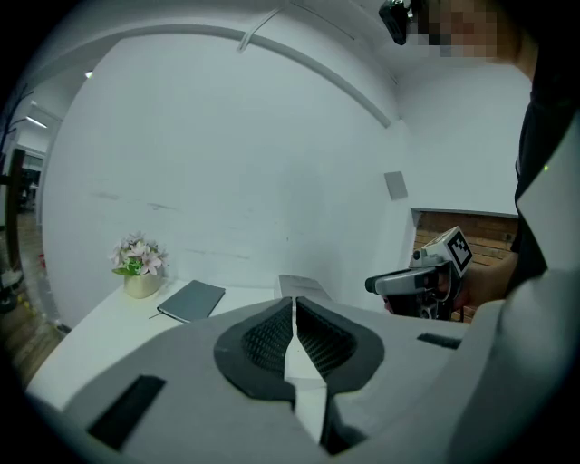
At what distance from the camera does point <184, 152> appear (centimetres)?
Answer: It's 42.8 centimetres away.
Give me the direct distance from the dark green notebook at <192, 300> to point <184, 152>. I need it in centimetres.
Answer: Looks like 56.6 centimetres.
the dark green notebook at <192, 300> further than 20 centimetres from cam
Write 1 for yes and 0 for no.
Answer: 1
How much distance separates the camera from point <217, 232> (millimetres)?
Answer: Roughly 526 millimetres from the viewpoint.
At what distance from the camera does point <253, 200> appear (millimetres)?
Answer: Maybe 570 millimetres.
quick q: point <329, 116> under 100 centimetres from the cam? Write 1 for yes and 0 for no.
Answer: 1
